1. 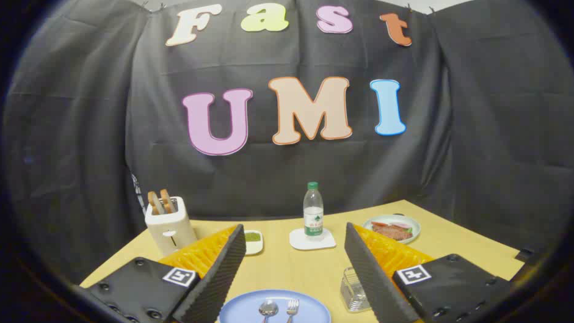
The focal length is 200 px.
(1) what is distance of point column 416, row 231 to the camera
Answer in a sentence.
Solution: The range from the camera to point column 416, row 231 is 497 mm.
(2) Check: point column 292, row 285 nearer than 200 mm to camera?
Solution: No
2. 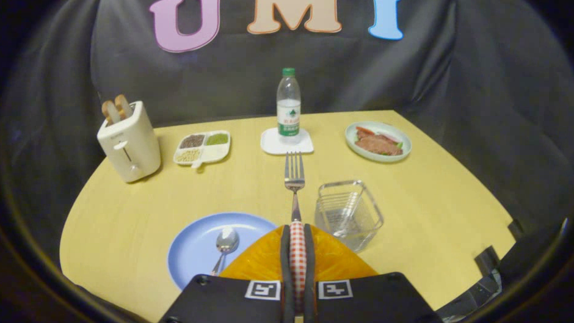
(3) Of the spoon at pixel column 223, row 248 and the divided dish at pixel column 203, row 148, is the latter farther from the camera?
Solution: Yes
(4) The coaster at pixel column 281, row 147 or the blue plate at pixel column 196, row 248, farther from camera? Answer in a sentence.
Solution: Between the coaster at pixel column 281, row 147 and the blue plate at pixel column 196, row 248, the greater distance from the camera belongs to the coaster.
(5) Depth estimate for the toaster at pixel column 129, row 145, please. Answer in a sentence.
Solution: The z-distance from the camera to the toaster at pixel column 129, row 145 is 345 mm.
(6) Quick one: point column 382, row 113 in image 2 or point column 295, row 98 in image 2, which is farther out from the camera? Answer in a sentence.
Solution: From the camera's viewpoint, the farther of point column 295, row 98 in image 2 and point column 382, row 113 in image 2 is point column 382, row 113 in image 2.
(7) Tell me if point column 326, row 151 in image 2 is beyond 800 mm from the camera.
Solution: No
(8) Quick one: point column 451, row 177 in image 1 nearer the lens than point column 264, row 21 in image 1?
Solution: No
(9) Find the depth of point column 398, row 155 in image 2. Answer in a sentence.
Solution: Point column 398, row 155 in image 2 appears at a camera distance of 438 mm.
